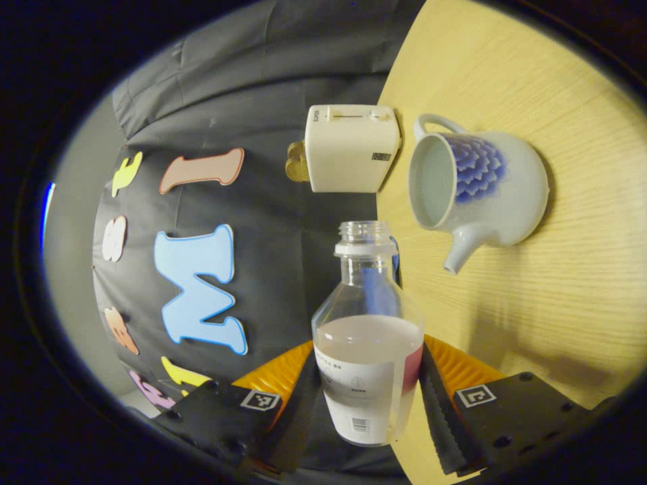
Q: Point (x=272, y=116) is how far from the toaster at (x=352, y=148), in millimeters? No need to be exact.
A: 352
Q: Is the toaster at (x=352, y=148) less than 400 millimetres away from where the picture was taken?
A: Yes.
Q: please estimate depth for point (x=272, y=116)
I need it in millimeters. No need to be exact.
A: 494
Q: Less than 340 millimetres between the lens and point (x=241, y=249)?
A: No.
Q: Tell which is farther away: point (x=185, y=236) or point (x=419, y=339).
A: point (x=185, y=236)
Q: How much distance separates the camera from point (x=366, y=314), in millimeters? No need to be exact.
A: 95
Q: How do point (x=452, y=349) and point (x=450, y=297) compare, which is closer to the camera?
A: point (x=452, y=349)
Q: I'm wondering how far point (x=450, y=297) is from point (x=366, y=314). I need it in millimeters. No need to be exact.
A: 158
